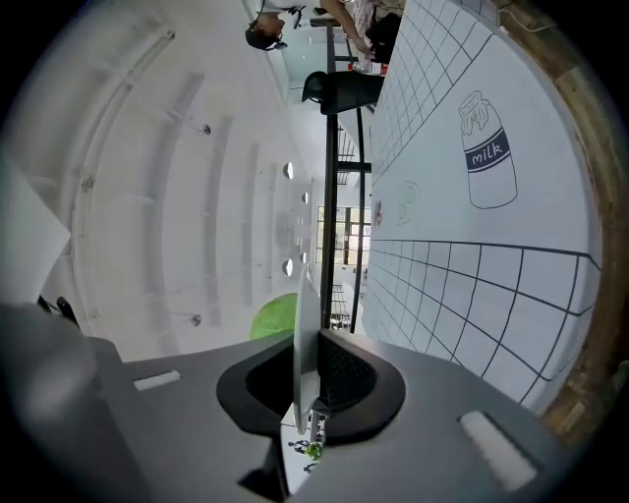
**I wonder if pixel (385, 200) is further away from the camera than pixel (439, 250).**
Yes.

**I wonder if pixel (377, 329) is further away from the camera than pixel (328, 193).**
No.

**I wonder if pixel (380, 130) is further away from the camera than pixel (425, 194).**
Yes.

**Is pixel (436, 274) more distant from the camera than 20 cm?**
Yes.

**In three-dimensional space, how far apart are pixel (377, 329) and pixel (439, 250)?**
45.1 cm.

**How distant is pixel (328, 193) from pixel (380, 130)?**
45.8 cm.

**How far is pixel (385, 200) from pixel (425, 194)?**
28.2 cm.

